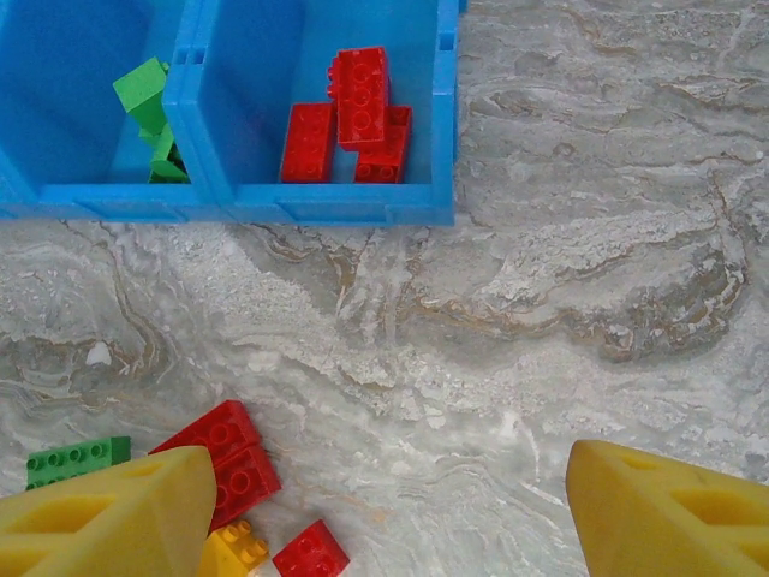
How far left or right should I steer the arm to line up with the blue bin at (246, 59)?
Answer:
3.7 inches left
Can you tell how far the blue bin at (246, 59) is from the camera?
Answer:
Approximately 12.2 inches
In the camera on the hand, the blue bin at (246, 59) is how much up or down from the gripper center line?
Answer:
3.1 inches up
